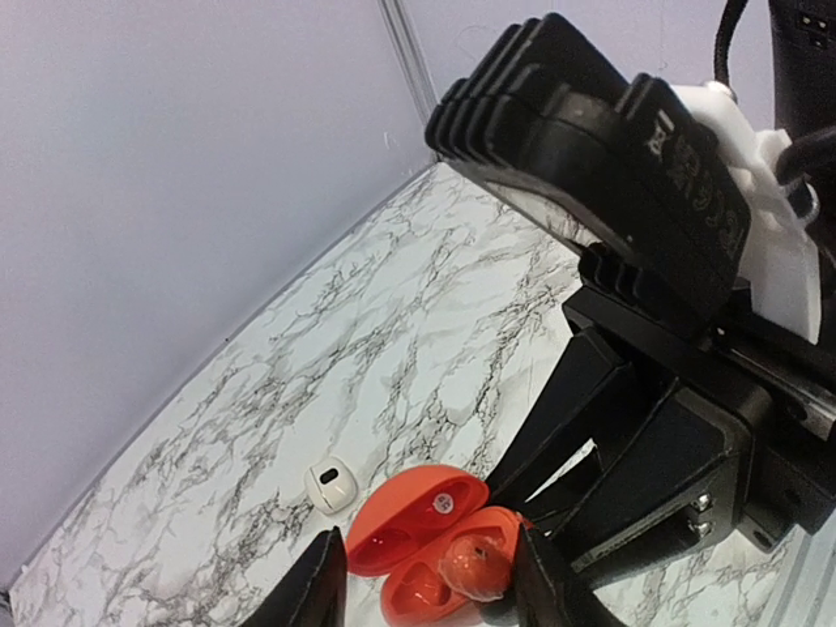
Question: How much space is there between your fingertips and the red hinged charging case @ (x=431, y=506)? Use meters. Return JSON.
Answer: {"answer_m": 0.015}

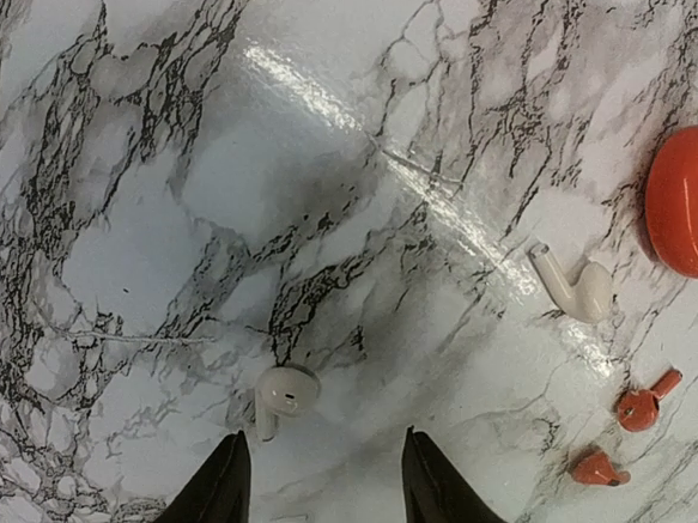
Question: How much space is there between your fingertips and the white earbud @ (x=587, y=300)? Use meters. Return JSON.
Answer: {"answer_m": 0.084}

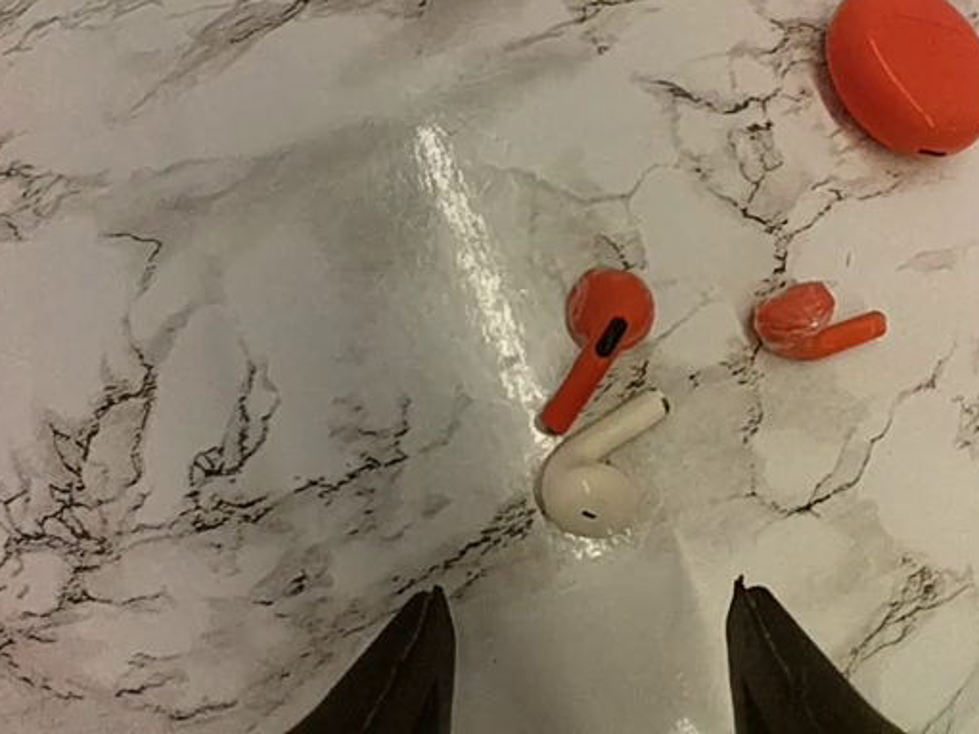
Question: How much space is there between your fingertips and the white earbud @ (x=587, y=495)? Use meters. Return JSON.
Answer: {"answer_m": 0.029}

